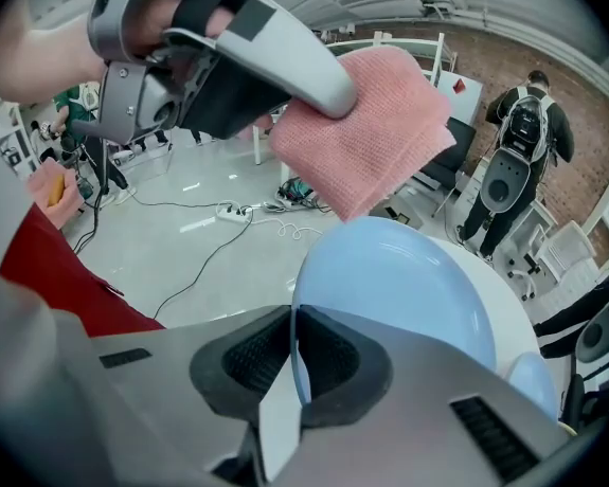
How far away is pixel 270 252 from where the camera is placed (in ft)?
3.31

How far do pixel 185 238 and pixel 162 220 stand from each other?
393 millimetres

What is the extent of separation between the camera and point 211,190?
54.36 inches

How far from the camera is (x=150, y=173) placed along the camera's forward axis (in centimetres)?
158.2

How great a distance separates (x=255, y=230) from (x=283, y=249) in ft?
0.85

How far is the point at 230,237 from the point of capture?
1051 millimetres

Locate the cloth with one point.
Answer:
[363,137]

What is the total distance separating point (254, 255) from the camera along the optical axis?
0.99m

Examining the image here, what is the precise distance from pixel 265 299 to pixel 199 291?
1.269ft

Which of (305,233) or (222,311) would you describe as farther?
(305,233)

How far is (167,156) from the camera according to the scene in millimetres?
1933

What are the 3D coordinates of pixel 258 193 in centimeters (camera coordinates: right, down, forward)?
(-41.8, -45.9, 138.4)

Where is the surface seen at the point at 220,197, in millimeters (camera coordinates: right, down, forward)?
(-766, -411, 1314)

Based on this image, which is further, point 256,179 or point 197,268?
point 256,179

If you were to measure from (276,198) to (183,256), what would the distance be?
0.81 m

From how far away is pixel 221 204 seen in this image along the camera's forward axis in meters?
1.24

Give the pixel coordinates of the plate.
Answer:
(411,291)

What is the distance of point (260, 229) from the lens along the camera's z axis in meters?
1.12

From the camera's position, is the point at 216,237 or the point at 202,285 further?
the point at 216,237
